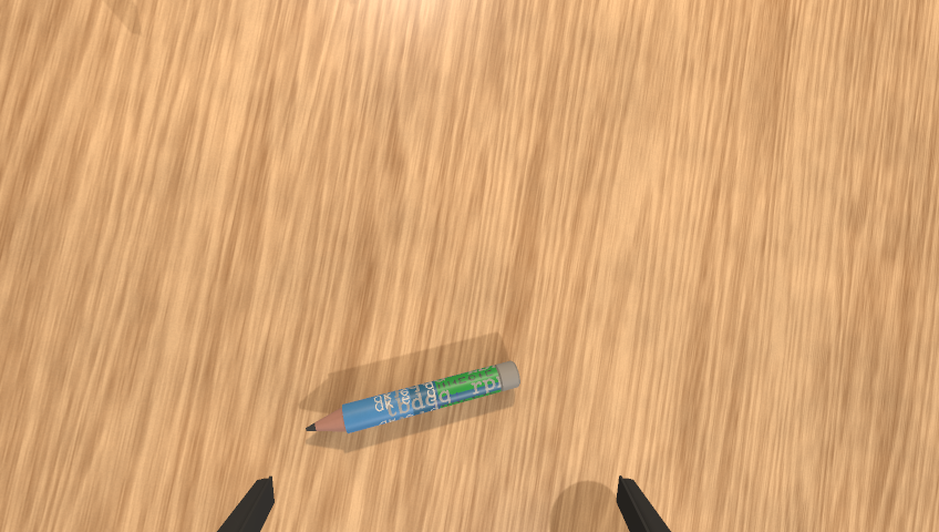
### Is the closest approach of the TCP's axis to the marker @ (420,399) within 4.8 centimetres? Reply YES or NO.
YES

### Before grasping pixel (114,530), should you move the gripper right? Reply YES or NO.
NO

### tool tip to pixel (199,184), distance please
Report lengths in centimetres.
18.0 centimetres

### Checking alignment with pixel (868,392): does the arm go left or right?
right

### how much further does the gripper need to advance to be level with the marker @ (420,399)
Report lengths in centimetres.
9.7 centimetres

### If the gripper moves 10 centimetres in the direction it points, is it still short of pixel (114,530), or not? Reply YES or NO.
NO

